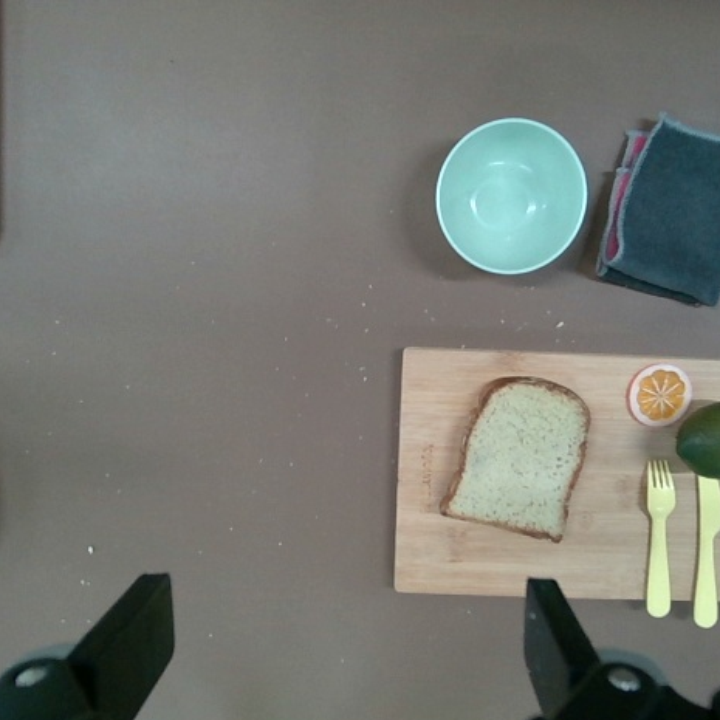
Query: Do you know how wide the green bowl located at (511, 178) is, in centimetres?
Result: 11.7 centimetres.
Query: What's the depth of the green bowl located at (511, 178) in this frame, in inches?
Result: 19.9 inches.
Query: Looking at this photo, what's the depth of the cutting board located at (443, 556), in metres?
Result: 0.573 metres.
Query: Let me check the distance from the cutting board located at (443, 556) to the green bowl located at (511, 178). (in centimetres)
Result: 35.0 centimetres.
